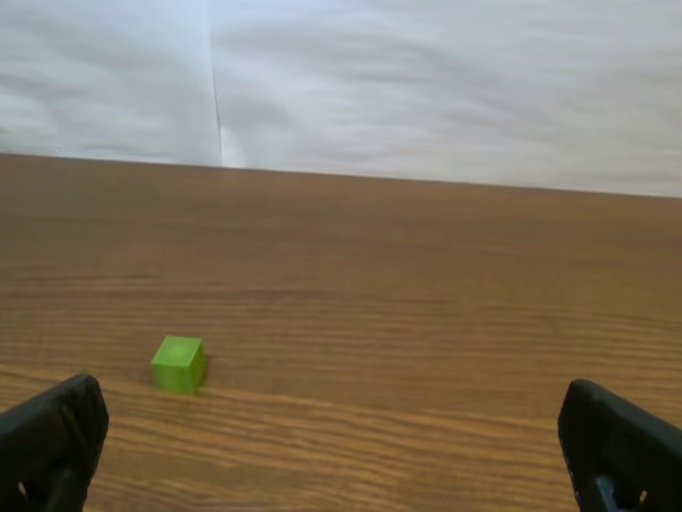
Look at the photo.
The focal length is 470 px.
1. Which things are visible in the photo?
A small green cube, a brown wood-grain surface, a pale backdrop and two dark gripper fingers are visible.
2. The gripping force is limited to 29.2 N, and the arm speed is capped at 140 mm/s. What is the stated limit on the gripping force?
29.2 N
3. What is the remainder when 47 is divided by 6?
The remainder is 5.
4. Quick check: width of the green cube near 178,361?
3.5cm.
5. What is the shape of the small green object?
The small green object is shaped like a cube.
6. Where along the depth axis is the green cube near 178,361, counting from the camera?
30.8cm.
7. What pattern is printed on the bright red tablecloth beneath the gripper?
There is no red tablecloth beneath the gripper; the surface is bare brown with a wood-grain appearance.
